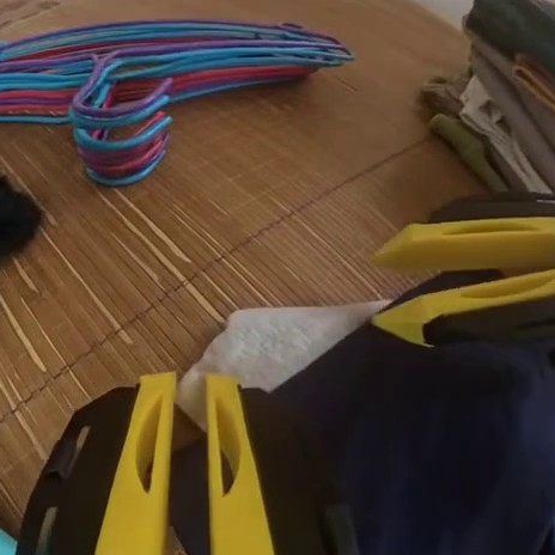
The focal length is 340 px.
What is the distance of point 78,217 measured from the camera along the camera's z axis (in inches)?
9.31

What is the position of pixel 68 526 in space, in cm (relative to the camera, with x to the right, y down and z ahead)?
(-4.3, 5.2, 4.8)

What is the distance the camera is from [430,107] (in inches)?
18.98

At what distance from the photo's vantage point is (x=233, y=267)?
24.0cm

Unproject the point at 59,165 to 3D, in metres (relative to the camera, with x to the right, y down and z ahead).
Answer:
(-0.187, -0.114, 0.264)

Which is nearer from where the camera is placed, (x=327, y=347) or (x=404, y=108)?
(x=327, y=347)

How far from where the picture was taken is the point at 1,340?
17.2cm

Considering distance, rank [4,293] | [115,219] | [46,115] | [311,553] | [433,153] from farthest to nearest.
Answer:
1. [433,153]
2. [46,115]
3. [115,219]
4. [4,293]
5. [311,553]

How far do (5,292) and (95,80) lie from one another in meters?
0.17

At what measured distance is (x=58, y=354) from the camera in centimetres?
17.8

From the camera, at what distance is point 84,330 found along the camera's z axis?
19.0cm

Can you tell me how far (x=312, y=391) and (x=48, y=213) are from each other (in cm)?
24.1

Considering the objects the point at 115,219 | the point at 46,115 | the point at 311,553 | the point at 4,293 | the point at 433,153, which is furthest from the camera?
the point at 433,153

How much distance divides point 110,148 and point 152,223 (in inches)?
2.49

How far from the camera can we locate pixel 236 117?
34.3 centimetres

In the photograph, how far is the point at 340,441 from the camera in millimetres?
179

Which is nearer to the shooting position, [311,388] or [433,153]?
[311,388]

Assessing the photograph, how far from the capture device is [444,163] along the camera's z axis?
400 millimetres

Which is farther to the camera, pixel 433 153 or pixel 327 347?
pixel 433 153

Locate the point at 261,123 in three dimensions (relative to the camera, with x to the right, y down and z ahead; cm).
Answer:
(-1.1, -16.0, 34.6)

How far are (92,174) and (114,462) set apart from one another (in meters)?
0.25

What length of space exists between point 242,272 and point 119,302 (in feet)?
0.29

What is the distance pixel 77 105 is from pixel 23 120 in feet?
0.61
